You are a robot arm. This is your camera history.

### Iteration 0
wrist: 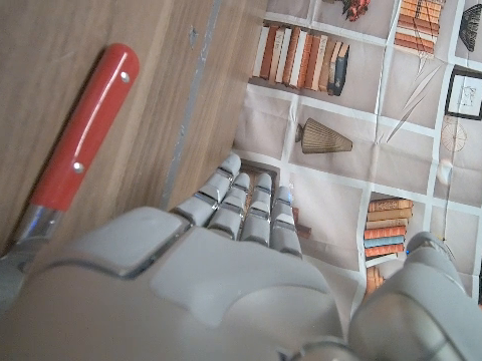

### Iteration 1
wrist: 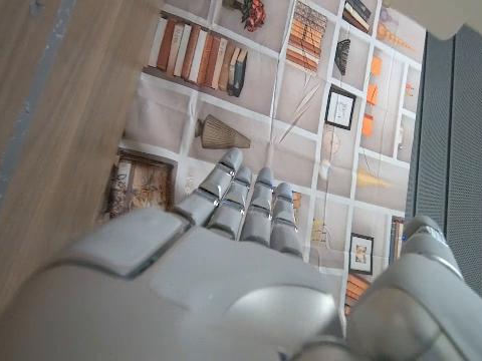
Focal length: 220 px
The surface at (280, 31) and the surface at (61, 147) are 56.7cm apart.
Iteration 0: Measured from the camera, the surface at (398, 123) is 48.3cm away.
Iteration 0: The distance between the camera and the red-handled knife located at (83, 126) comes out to 12.5cm.
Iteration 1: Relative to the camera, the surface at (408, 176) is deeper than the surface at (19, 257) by 40.9cm.
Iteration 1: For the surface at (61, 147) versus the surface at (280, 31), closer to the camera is the surface at (61, 147).
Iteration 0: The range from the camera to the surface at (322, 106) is 50.2cm.
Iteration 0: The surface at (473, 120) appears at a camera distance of 46.7cm.
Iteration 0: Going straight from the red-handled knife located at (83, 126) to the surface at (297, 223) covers 41.4cm.
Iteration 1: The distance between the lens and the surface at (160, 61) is 55.0cm.
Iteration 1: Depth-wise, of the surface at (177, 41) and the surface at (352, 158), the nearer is the surface at (177, 41).
